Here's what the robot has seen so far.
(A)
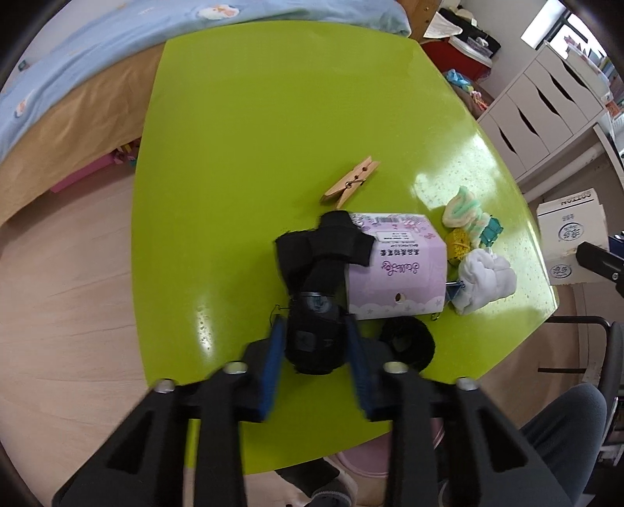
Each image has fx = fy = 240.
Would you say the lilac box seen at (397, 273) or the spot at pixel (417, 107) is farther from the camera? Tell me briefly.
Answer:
That would be the spot at pixel (417, 107).
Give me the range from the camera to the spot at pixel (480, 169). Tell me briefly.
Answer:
The camera is 22.0 centimetres from the spot at pixel (480, 169).
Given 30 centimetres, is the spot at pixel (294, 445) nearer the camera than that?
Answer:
Yes
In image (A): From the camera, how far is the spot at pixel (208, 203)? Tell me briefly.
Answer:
The spot at pixel (208, 203) sits about 15.3 centimetres away.
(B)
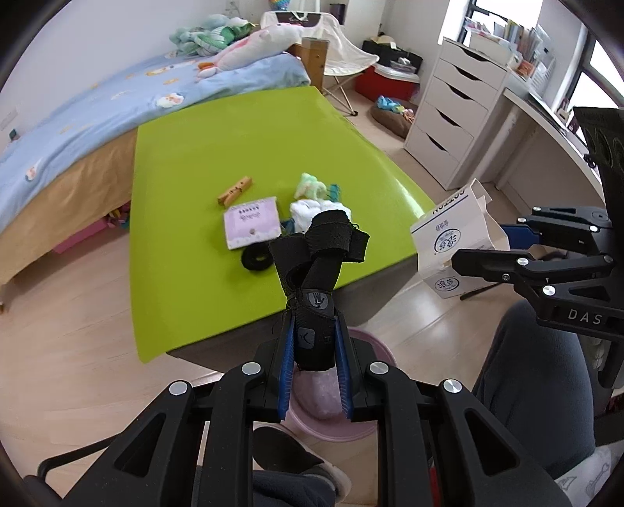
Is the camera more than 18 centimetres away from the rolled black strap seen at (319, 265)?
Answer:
No
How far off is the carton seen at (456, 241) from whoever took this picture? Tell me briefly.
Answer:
Around 13.9 centimetres.
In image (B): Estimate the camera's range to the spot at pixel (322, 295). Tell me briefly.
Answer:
I'd say 12.3 centimetres.
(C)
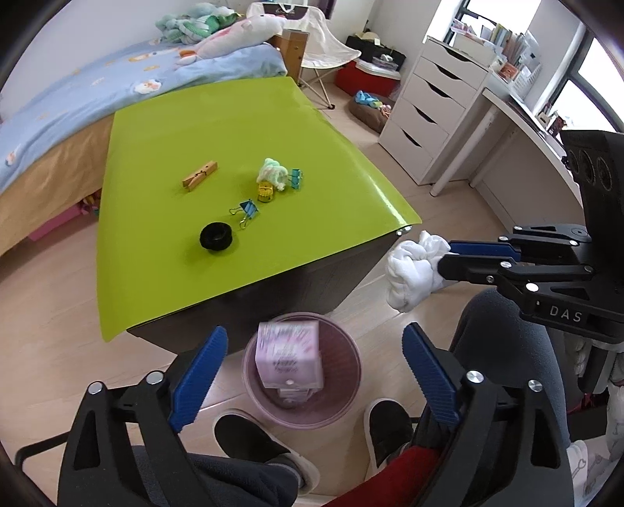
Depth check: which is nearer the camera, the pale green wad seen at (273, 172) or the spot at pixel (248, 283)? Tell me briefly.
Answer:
The spot at pixel (248, 283) sits closer.
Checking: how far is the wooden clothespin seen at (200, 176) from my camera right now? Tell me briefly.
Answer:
Depth: 28.6 centimetres.
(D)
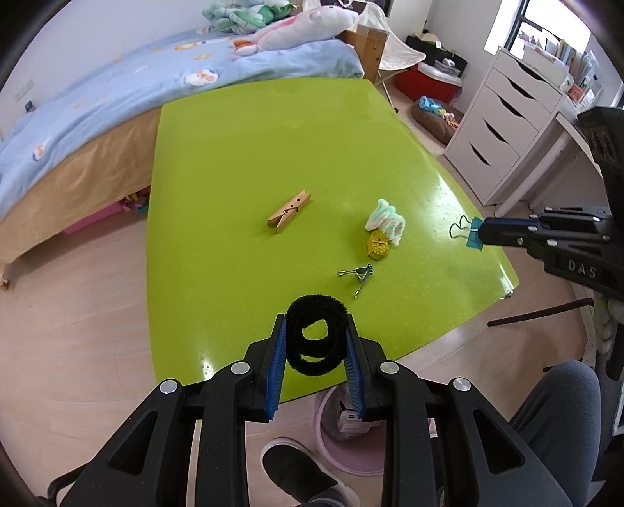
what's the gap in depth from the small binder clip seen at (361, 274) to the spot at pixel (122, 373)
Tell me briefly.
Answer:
I'd say 22.3 centimetres.
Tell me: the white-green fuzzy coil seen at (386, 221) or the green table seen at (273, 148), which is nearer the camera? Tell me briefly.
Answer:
The white-green fuzzy coil is nearer the lens.
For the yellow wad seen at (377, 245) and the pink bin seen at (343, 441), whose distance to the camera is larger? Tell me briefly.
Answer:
Farther: the pink bin
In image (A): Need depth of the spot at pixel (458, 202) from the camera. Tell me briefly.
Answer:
Depth: 16.6 centimetres.
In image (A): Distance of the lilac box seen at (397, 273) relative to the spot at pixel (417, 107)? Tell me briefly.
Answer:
Straight line: 23.1 centimetres.
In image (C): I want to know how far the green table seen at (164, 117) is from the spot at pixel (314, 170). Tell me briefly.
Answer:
35.7 centimetres
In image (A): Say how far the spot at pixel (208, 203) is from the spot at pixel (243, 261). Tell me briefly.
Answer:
Somewhere around 5.1 centimetres.
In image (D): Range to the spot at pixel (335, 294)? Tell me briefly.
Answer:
22.3 centimetres.
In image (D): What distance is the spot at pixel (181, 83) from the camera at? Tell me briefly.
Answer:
It's roughly 36.7 centimetres from the lens.
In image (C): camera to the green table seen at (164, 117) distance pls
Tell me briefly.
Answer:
Maybe 36.1 centimetres.
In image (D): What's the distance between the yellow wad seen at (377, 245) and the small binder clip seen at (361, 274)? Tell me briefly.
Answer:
Roughly 3.4 centimetres.
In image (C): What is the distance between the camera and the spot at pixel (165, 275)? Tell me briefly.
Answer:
Somewhere near 22.4 centimetres.
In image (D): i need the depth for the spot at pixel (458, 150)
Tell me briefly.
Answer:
I'd estimate 91.2 centimetres.
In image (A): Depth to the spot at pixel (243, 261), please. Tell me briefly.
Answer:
Its depth is about 14.7 centimetres.
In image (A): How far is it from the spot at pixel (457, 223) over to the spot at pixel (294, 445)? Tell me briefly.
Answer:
Looks like 19.7 centimetres.
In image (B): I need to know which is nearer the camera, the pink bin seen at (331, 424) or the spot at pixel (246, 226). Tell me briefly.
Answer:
The spot at pixel (246, 226).
